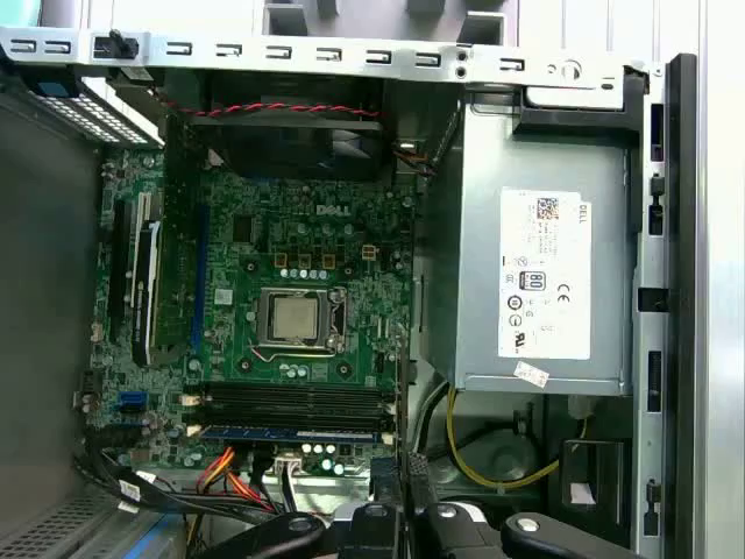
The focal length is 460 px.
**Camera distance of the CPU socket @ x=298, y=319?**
13.6 inches

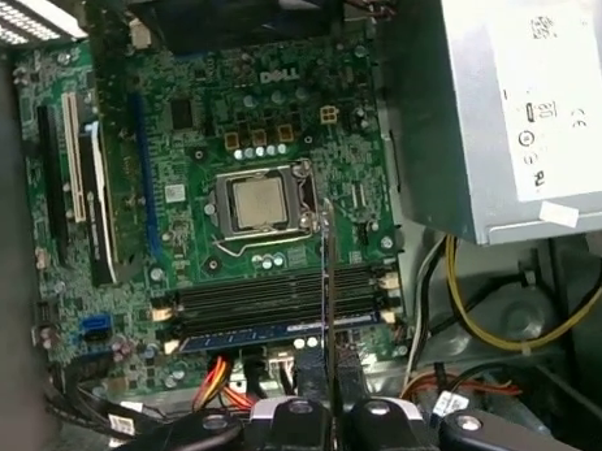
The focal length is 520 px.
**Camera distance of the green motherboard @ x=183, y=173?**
13.8 inches

